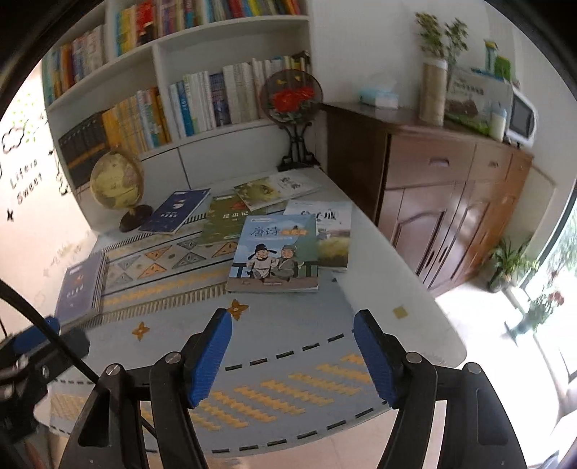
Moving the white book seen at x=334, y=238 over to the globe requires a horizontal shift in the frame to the left.
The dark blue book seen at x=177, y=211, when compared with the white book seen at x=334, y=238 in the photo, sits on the left.
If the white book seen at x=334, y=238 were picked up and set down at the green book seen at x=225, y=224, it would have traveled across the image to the left.
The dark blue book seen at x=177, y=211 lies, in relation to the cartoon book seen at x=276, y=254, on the left side of it in the image.
